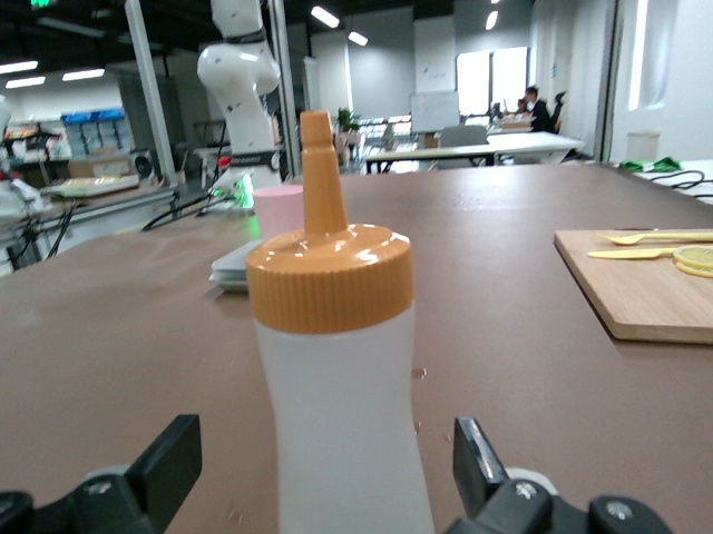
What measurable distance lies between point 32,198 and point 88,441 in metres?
1.49

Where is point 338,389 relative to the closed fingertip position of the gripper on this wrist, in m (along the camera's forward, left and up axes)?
(-0.039, -0.005, 0.025)

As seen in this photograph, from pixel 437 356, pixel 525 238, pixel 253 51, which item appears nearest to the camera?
pixel 437 356

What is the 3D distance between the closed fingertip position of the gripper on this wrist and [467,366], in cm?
21.7

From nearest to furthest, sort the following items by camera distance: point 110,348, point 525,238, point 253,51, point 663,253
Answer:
point 110,348, point 663,253, point 525,238, point 253,51

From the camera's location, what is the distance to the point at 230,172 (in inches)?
43.79

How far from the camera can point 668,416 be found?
11.00 inches

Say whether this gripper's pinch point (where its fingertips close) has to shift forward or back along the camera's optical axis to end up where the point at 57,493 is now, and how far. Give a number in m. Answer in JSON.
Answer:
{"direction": "forward", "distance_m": 0.092}

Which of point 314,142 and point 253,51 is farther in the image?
point 253,51

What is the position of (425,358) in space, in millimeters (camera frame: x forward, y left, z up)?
(372, -57, -78)

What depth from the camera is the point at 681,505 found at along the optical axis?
0.714 feet

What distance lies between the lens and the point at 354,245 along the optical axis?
12.5cm

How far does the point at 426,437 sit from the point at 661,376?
0.625 ft

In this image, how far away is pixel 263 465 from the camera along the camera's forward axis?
26.5cm

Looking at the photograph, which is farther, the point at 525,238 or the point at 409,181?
the point at 409,181

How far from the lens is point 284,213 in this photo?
53.8 cm

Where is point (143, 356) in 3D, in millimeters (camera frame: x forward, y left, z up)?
(412, 208, -84)

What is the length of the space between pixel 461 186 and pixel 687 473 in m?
1.08

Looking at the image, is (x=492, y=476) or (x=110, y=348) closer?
(x=492, y=476)

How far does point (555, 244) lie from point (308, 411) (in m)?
0.61

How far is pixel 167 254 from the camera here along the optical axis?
774 mm

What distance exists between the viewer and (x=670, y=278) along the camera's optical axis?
1.499 feet

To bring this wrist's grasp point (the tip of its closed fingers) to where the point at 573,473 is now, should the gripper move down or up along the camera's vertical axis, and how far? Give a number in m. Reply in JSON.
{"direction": "down", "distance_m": 0.056}

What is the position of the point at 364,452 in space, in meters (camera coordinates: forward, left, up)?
(0.132, -0.002, -0.056)

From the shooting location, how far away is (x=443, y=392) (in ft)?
1.06

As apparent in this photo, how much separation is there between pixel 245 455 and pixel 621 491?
218mm

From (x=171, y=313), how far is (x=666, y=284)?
549 mm
